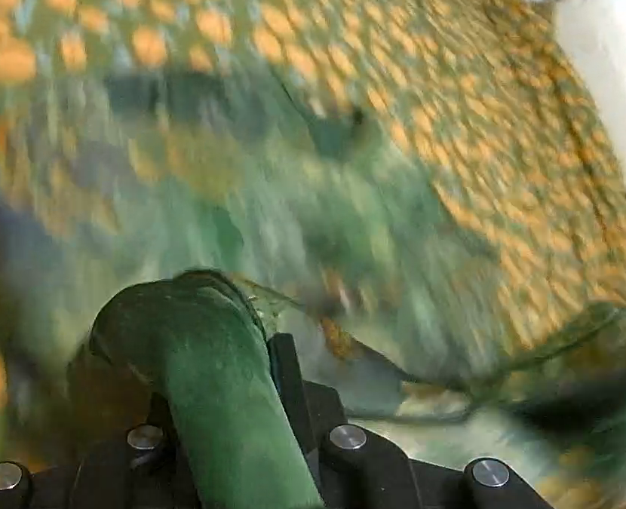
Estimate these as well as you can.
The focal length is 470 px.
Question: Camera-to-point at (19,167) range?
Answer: 261 millimeters

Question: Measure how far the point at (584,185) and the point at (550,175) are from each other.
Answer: 169 millimeters

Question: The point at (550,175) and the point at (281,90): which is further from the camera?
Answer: the point at (550,175)

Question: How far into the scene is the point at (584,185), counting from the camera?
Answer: 1262 millimeters

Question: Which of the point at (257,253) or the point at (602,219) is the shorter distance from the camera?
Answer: the point at (257,253)

